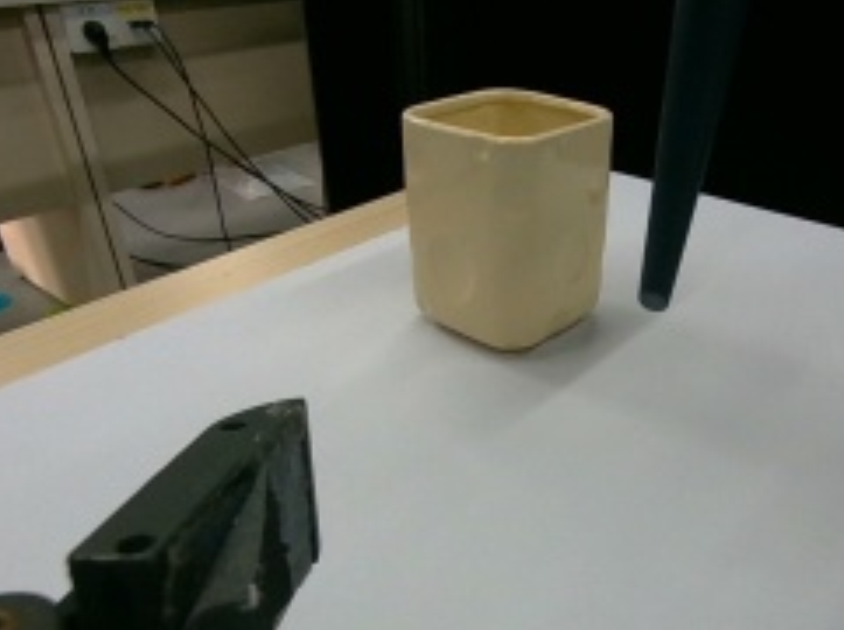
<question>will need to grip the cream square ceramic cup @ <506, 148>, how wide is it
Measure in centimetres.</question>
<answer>9.7 cm</answer>
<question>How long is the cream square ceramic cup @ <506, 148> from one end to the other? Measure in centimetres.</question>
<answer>13.7 cm</answer>
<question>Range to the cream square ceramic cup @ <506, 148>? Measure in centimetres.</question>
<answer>32.8 cm</answer>
